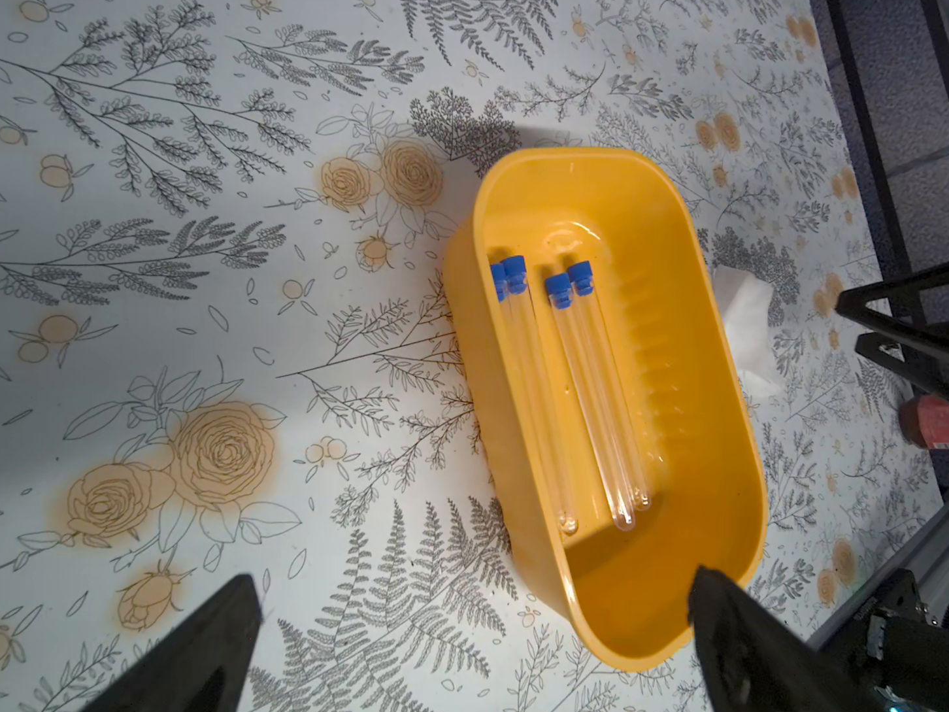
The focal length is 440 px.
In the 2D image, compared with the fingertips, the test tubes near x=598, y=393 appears higher.
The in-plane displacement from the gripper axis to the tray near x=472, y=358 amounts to 0.1 cm right and 2.4 cm down.
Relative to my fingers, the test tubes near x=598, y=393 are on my right.
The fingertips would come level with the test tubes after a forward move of 18.3 cm.
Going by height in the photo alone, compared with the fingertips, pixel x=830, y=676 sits lower.
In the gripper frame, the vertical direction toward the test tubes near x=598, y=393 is down.
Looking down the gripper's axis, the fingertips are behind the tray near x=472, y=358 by 14.0 cm.
